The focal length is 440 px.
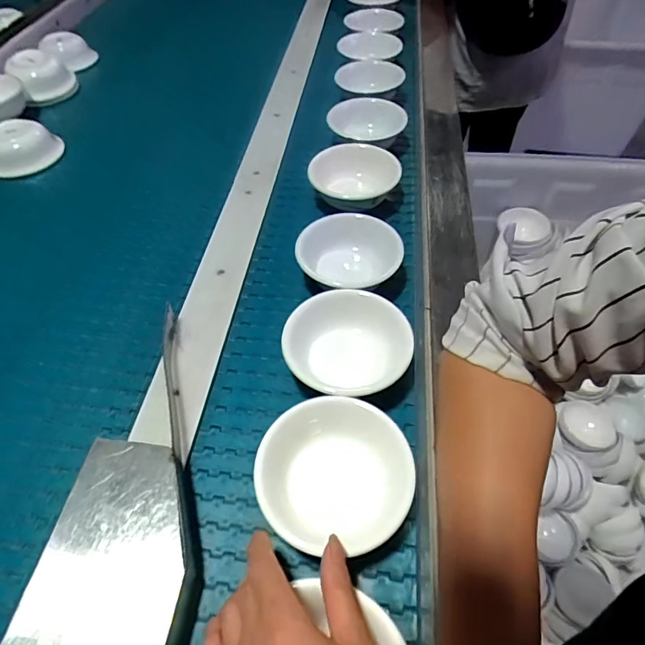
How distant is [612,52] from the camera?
4.431 ft

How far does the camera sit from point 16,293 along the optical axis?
0.493 meters

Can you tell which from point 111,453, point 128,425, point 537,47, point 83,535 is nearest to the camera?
point 83,535

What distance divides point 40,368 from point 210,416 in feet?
0.593

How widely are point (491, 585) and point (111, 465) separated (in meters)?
0.271

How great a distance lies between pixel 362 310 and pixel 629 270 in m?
0.226

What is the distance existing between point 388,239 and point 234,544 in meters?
0.328

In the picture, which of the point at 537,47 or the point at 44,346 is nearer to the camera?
the point at 44,346

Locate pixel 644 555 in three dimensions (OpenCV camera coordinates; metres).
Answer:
(0.731, 0.528, 1.001)

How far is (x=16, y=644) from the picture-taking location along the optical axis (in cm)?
26.5

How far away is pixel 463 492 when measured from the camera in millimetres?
278

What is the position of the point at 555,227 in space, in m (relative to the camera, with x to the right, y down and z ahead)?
(0.509, -0.207, 0.962)

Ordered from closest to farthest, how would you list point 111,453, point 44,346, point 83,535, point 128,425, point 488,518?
point 488,518 < point 83,535 < point 111,453 < point 128,425 < point 44,346

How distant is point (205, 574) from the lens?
1.063 feet

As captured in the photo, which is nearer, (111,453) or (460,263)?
(111,453)

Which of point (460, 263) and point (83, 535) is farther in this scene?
point (460, 263)

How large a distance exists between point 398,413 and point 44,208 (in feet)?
1.763

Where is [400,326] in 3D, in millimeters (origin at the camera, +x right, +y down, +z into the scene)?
(71, 4, 405)

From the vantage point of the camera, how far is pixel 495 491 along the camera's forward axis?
0.272 m

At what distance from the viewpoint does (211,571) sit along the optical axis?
32.4 centimetres

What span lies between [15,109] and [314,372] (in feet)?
2.271

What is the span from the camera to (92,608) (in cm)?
28.1

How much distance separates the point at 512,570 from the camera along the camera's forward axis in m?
0.253
